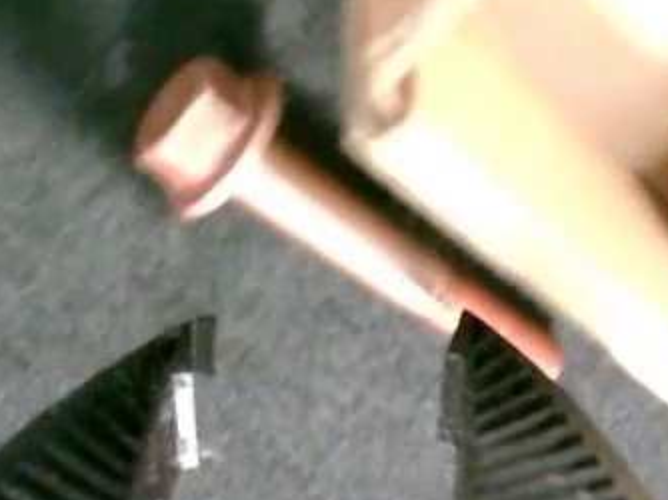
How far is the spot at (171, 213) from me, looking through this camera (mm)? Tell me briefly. The spot at (171, 213) has a depth from the camera of 136 mm.
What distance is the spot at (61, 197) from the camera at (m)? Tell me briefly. The spot at (61, 197) appears at a camera distance of 0.135 m.
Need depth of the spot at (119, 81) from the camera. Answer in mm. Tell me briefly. The distance between the lens and the spot at (119, 81) is 124 mm.
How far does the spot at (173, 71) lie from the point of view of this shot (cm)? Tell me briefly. The spot at (173, 71) sits 12.4 cm from the camera.
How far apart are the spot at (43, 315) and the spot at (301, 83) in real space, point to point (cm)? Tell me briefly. The Euclidean distance from the spot at (43, 315) to the spot at (301, 83) measures 6.0 cm.
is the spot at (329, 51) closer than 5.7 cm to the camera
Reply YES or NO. NO.
